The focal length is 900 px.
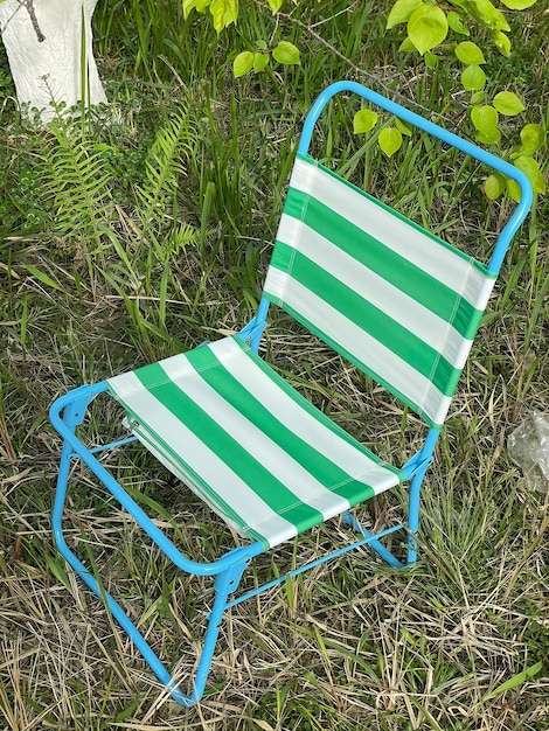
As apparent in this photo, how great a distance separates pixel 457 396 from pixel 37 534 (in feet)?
3.84

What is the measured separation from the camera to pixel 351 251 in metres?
1.92

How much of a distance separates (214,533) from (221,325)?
66 cm

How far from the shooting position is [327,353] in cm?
258

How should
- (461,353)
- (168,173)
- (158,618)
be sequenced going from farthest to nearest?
(168,173), (158,618), (461,353)

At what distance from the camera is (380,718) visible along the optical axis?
191 centimetres

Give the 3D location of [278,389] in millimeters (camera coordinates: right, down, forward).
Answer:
(9, 54, 2031)

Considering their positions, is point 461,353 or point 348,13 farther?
point 348,13

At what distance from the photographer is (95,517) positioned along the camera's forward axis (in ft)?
7.14

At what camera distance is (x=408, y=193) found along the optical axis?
279 centimetres

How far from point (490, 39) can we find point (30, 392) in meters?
2.04

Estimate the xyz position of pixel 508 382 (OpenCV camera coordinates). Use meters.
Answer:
(0.66, 0.05, 2.57)

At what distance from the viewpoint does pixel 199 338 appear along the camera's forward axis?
2549 millimetres

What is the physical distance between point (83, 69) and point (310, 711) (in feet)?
6.01

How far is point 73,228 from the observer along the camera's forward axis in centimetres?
254

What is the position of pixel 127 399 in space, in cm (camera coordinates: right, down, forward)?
(-31, 7, 191)

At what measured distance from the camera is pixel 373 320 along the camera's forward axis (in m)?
1.90

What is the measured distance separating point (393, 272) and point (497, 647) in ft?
2.95

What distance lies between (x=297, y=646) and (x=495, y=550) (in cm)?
56

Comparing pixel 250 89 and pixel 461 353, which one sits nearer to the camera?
pixel 461 353

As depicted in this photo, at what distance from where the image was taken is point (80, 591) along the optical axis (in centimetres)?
206

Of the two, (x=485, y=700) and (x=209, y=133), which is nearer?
(x=485, y=700)

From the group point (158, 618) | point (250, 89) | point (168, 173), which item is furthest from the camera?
point (250, 89)
